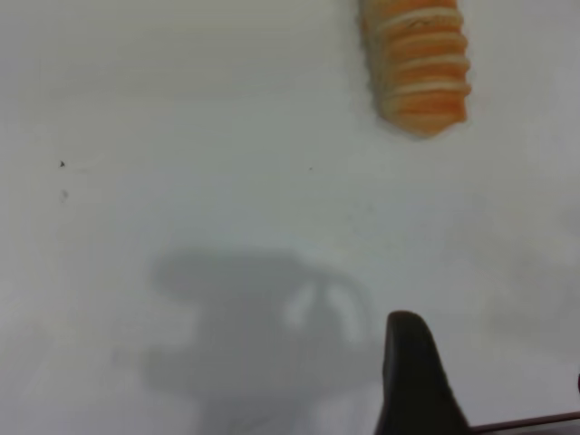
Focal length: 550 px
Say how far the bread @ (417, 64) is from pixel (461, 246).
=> 5.0 inches
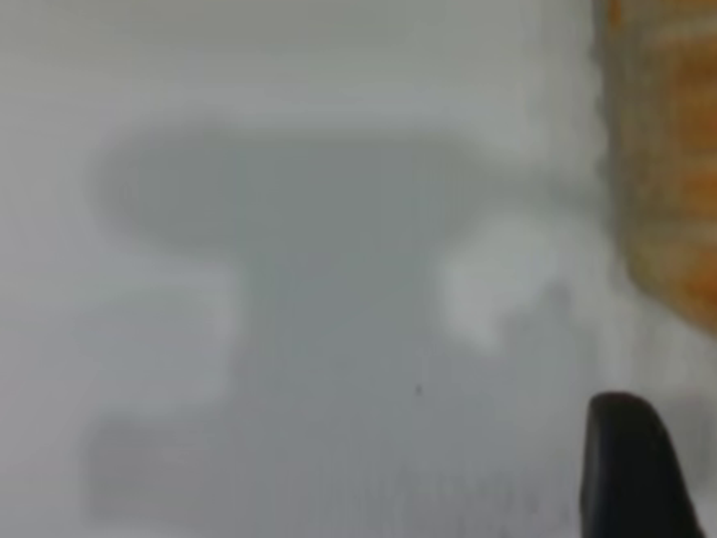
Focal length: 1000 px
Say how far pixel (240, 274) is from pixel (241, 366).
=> 0.9 inches
